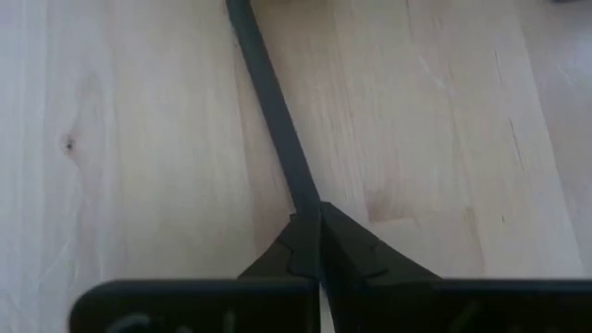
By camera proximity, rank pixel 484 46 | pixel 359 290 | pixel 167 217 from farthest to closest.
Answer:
pixel 484 46 > pixel 167 217 > pixel 359 290

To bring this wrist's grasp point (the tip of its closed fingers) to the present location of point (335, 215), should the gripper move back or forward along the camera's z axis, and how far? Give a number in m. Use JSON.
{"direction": "back", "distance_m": 0.020}

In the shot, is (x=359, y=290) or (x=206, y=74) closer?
(x=359, y=290)

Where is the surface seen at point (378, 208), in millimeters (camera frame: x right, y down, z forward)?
(33, 16, 118)

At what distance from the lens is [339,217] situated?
0.087 metres

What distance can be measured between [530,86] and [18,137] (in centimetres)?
21.2

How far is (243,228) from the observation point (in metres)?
0.112

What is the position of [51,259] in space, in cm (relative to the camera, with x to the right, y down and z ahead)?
(-8.6, 3.3, 10.5)

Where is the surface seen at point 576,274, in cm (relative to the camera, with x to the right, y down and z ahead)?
(11.7, 4.4, 12.4)

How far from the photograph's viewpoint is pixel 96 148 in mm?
112

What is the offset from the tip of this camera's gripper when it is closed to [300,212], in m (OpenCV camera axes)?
(-0.009, -0.001, 0.005)

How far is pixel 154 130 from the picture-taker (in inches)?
4.48

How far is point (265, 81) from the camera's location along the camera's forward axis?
120 mm

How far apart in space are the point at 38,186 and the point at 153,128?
0.045m

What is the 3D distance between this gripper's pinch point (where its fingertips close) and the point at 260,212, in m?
0.024

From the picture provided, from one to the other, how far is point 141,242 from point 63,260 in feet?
0.091

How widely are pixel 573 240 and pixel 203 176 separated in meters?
0.155

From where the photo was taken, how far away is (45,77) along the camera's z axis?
115 mm

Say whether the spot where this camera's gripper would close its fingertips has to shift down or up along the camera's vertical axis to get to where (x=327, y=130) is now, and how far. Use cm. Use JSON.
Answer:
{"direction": "up", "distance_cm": 3.3}

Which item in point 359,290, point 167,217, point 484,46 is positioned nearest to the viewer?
point 359,290

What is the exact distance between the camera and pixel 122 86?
0.116m

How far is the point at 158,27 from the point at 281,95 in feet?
0.186

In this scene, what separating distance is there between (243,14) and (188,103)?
0.143 ft

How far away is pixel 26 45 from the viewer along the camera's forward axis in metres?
0.116

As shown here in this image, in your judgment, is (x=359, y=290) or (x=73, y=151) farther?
(x=73, y=151)

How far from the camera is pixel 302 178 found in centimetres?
11.5

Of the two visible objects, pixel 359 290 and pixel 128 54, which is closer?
pixel 359 290
